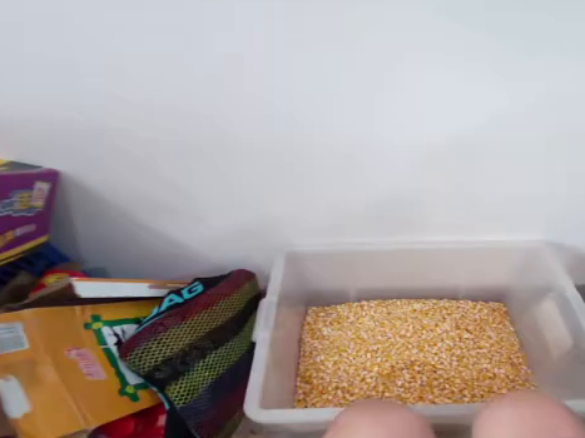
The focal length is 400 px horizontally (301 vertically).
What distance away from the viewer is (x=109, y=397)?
1.751 feet

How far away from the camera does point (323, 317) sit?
33.56 inches

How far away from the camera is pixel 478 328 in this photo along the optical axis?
74.8 centimetres

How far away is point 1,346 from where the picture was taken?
0.517 metres

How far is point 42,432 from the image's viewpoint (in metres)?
0.472

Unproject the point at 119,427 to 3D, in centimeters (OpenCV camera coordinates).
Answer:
(-22.3, 36.3, 53.2)

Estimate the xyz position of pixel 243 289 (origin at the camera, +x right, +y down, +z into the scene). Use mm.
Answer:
(-85, 172, 741)

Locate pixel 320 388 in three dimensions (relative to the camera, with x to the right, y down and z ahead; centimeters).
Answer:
(4.8, 40.8, 67.9)

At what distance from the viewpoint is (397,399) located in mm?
608

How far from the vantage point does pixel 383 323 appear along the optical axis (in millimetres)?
760

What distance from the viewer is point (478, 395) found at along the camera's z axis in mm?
601

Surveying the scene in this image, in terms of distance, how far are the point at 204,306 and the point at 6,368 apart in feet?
0.816

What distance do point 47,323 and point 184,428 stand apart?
25.8 cm

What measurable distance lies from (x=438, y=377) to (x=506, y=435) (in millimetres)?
367

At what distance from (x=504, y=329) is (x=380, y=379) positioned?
32.4 centimetres

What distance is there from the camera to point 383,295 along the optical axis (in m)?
0.840
